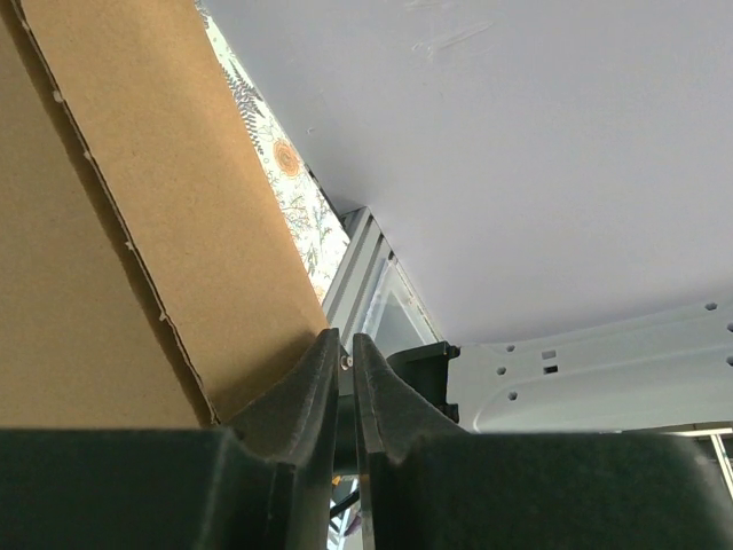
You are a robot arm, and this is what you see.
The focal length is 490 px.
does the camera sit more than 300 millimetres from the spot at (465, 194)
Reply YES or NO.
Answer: YES.
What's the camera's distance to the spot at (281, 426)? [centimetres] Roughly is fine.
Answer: Approximately 8 centimetres.
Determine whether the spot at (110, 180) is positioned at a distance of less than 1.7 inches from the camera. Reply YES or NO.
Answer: NO.
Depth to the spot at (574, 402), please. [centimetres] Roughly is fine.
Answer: It's about 29 centimetres away.
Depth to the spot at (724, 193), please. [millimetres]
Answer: 553 millimetres from the camera.
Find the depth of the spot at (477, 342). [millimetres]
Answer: Close to 760 millimetres.
